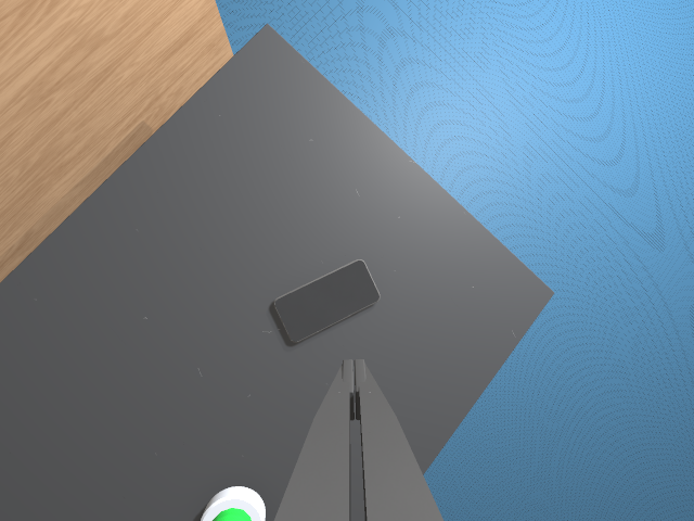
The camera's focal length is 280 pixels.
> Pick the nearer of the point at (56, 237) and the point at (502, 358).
the point at (56, 237)
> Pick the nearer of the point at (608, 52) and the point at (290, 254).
the point at (290, 254)
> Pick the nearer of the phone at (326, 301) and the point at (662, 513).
the phone at (326, 301)
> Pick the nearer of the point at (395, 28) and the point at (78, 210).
the point at (78, 210)
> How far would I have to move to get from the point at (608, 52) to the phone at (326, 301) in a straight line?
2005mm
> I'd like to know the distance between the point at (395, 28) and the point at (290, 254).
1345mm
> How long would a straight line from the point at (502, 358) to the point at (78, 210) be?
703mm
